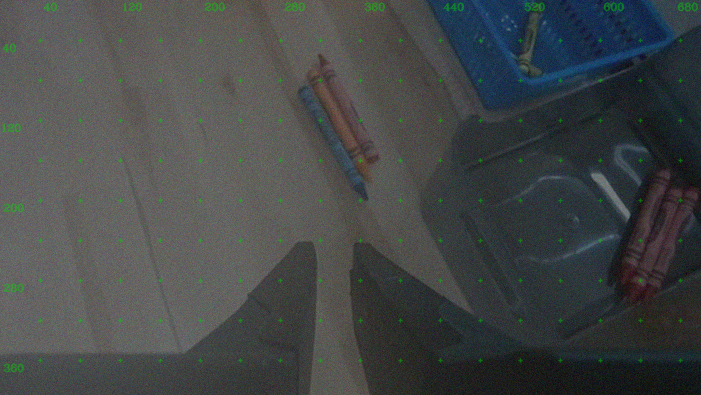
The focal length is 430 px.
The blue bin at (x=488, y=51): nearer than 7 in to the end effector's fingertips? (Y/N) N
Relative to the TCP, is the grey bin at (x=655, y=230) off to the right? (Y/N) Y
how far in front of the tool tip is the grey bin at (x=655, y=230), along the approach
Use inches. 5.8 in
